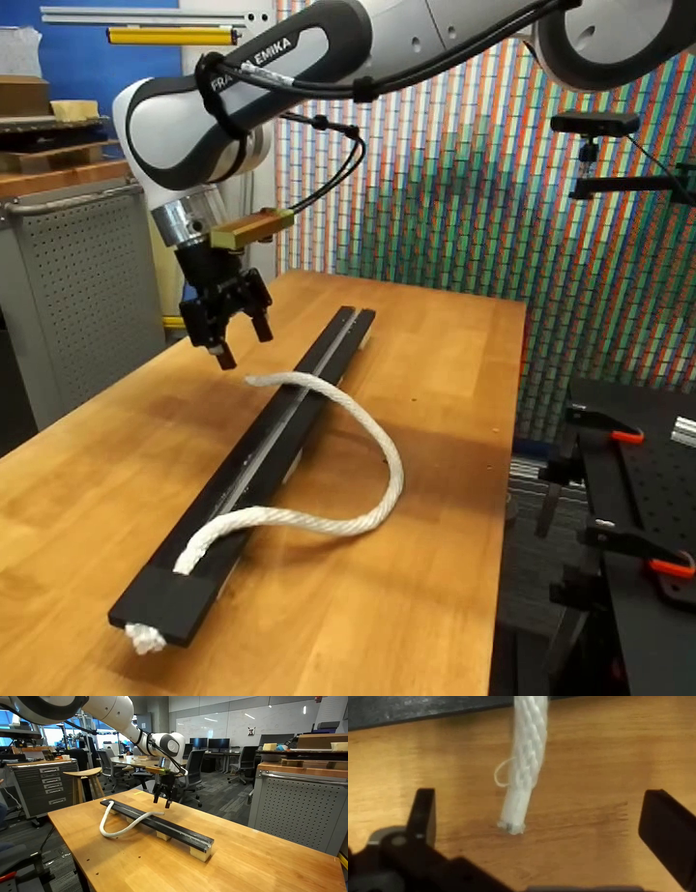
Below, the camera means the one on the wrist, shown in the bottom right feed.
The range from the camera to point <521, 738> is 18.6 centimeters.
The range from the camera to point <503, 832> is 25.0 centimeters.
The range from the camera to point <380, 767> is 23.7 centimeters.
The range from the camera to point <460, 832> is 24.6 centimeters.
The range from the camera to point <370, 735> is 23.6 centimeters.
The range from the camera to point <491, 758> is 24.6 centimeters.
